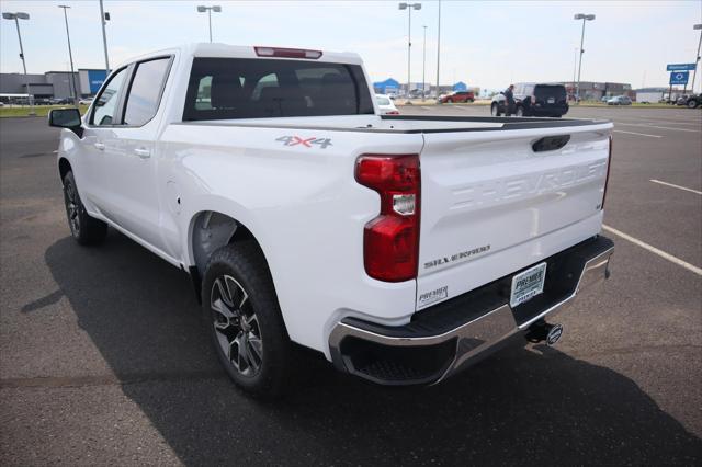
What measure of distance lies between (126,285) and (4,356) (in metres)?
1.31

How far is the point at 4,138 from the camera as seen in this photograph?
759 inches

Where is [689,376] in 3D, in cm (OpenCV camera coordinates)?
(204, 86, 309)

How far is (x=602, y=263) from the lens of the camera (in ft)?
9.70

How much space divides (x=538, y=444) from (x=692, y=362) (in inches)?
58.1

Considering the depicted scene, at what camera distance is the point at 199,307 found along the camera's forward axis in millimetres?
4160

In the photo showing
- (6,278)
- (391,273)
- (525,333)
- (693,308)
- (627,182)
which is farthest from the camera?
(627,182)

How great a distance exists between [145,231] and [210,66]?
4.34 ft

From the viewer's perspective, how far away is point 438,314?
212 cm

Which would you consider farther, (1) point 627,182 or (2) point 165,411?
(1) point 627,182

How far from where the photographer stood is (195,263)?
10.8 ft

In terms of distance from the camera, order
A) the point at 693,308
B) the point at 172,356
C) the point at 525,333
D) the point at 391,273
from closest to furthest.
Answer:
the point at 391,273 < the point at 525,333 < the point at 172,356 < the point at 693,308

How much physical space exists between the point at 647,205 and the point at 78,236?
770 cm

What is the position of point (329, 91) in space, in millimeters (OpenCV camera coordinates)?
(-176, -1170, 4230)

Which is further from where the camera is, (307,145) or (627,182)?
(627,182)

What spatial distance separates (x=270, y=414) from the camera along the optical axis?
108 inches

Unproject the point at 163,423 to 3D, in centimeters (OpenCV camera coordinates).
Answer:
(-97, 99, 268)

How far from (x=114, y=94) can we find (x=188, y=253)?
6.96 ft

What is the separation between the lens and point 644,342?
3518 millimetres

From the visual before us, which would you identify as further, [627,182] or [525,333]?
[627,182]

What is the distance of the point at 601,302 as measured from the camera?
419cm

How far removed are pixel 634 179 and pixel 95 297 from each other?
372 inches

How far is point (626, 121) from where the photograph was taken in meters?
26.5
